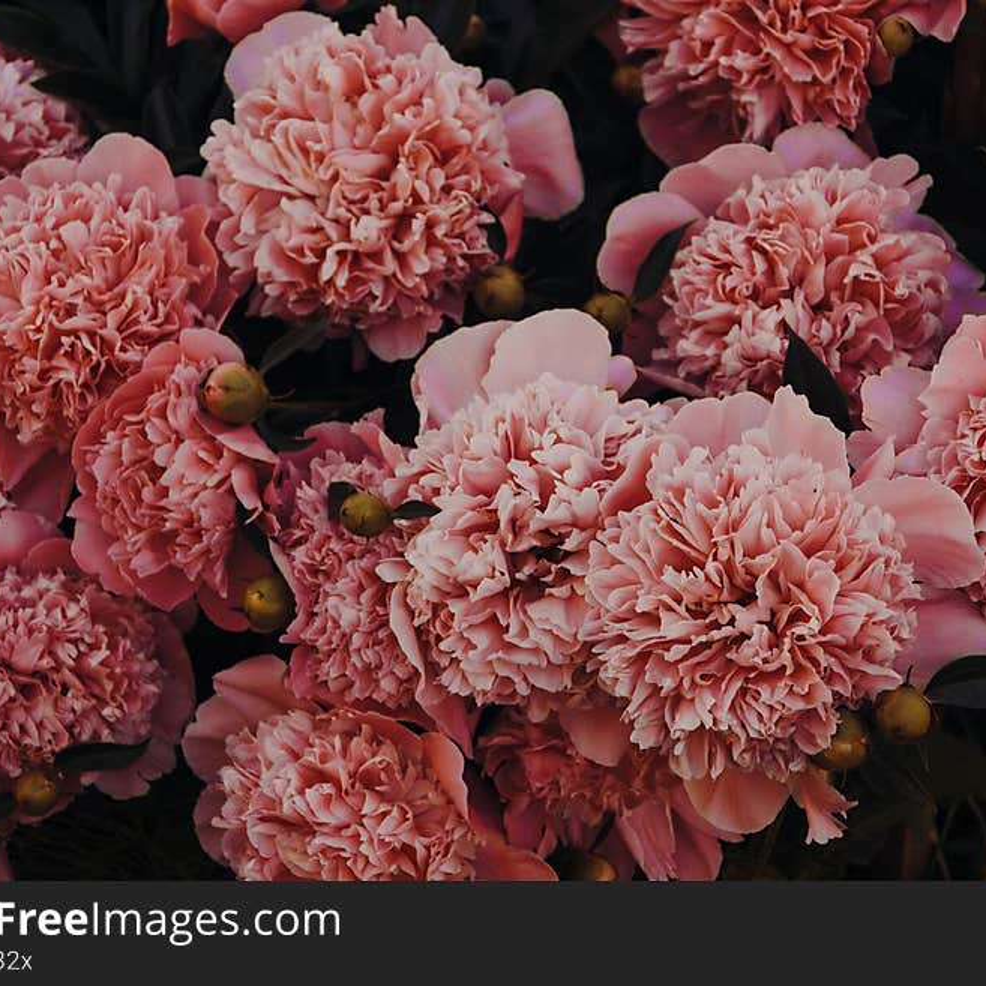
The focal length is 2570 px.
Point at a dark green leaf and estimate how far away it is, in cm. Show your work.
Position in the image: (815, 383)
Edge pixels: (787, 329), (850, 431)
Size in the image = √((850 - 787)² + (431 - 329)²) = 120 px
Real size ≈ 3.5 cm
Depth = focal length × real size / size in the image = 2570 × 3.5 / 120 = 75.0 cm
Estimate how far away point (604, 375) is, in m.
0.74
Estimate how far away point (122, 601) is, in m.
0.79
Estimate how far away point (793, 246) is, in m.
0.77
